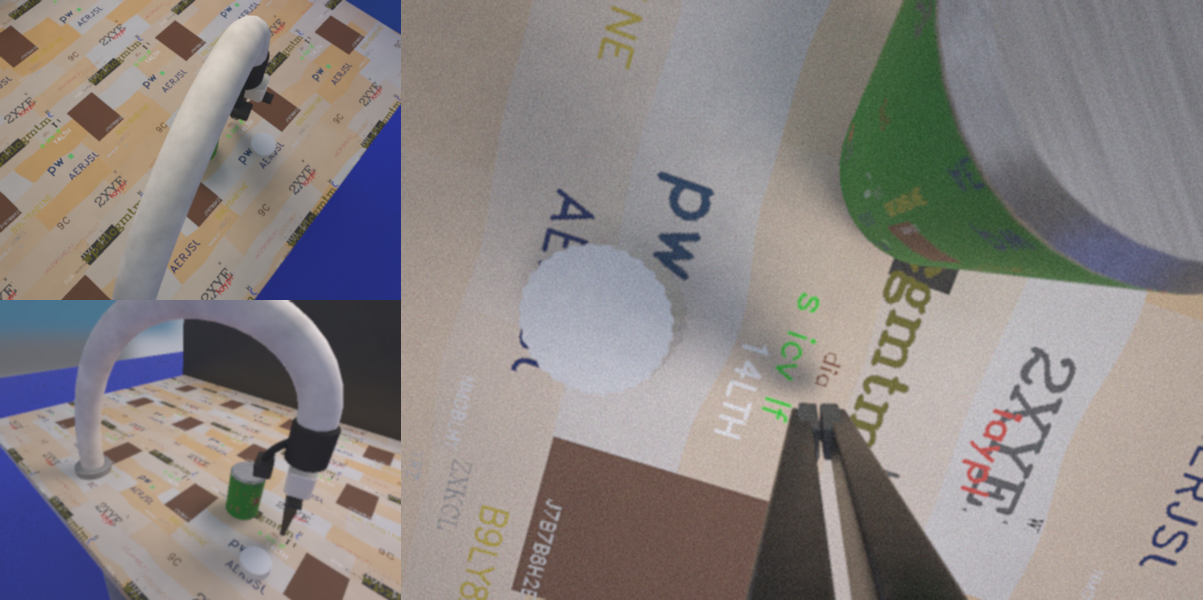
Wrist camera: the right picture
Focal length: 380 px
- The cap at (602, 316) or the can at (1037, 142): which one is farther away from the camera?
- the cap
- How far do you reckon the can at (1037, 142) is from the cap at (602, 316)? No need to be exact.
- 6 inches
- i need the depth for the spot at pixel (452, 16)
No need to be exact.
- 6 inches
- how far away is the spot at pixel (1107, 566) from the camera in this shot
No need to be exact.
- 7 inches
